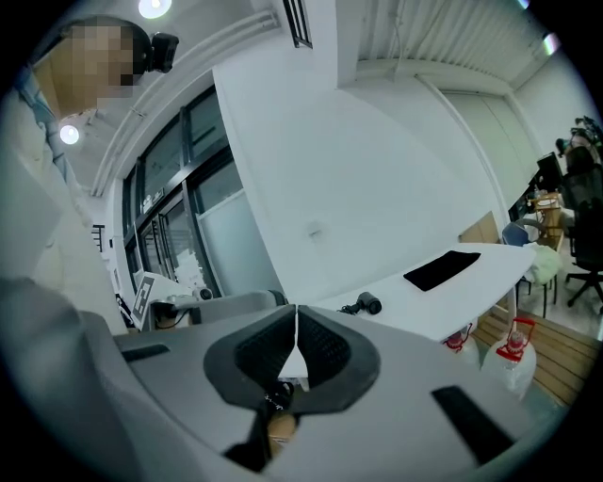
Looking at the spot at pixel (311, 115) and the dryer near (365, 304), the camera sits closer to the dryer near (365, 304).
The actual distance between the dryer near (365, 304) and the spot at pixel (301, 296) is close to 543 millimeters.
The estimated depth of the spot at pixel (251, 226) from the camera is 1473 millimeters.
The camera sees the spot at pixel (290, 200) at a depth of 1034 millimeters.
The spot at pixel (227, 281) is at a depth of 1555 millimeters.
